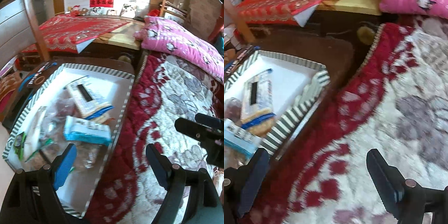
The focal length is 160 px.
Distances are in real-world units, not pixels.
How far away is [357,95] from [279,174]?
190 millimetres

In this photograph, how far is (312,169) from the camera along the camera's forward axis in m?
0.224

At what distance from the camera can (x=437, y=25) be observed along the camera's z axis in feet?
0.913

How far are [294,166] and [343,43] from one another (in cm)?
27.6

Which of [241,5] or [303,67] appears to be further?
[241,5]

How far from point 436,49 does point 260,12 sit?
86.1 cm

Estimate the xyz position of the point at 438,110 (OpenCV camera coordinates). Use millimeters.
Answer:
(169, -1, 220)

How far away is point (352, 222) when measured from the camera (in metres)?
0.167

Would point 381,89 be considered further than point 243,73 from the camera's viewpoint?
No

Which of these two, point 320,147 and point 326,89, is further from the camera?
point 326,89

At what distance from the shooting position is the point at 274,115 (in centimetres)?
23.0

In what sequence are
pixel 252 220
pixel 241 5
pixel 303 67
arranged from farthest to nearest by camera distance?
pixel 241 5 → pixel 303 67 → pixel 252 220

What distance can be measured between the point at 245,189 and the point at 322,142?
0.181 metres

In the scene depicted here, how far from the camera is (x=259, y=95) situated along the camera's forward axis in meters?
0.243

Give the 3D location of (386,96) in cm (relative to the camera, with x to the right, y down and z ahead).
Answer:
(8.5, -2.5, 25.4)

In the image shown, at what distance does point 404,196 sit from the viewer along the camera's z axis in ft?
0.223

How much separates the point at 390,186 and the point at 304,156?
18.8cm

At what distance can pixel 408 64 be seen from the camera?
0.918 feet

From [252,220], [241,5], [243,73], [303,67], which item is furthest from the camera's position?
[241,5]

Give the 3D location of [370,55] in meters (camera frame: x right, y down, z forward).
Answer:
(0.079, -0.123, 0.331)

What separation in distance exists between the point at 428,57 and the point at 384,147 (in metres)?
0.220

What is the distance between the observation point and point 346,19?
0.499 metres

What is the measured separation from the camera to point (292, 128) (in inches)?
9.52
